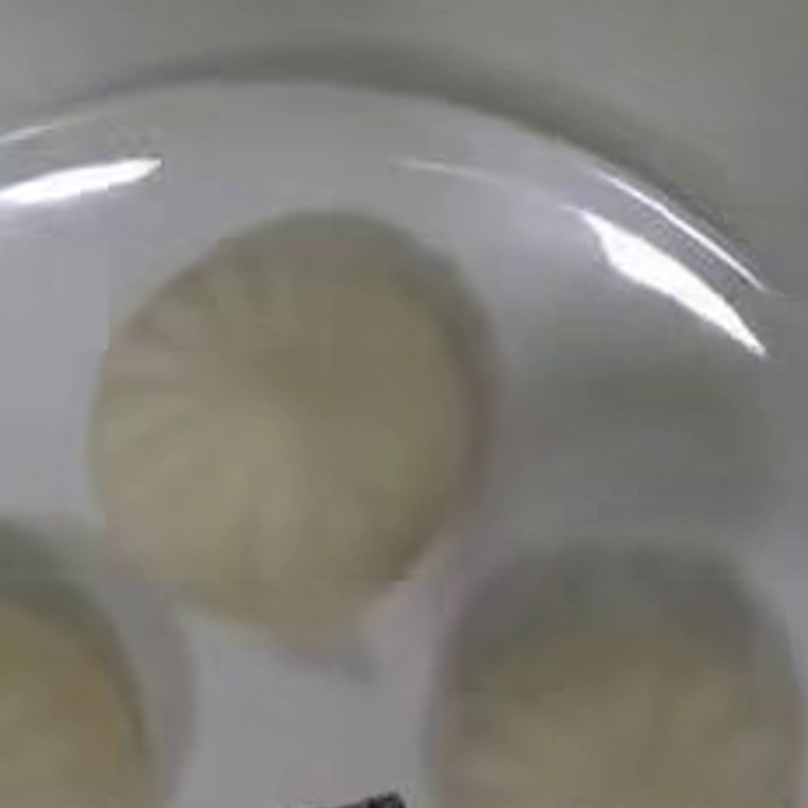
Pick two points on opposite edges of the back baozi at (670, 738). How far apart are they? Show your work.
True size ≈ 8.7 cm
Opposite edges: (435, 738), (806, 738)
Apparent size = 806 − 435 = 371 px
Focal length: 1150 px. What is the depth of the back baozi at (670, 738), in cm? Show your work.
Depth = focal length × true size ÷ apparent size = 1150 × 8.7 ÷ 371 = 27.0 cm
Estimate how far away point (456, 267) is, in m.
0.253
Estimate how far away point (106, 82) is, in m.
0.258
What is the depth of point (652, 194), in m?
0.253
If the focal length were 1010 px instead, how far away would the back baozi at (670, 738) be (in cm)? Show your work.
Depth = focal length × true size ÷ apparent size = 1010 × 8.7 ÷ 371 = 23.7 cm
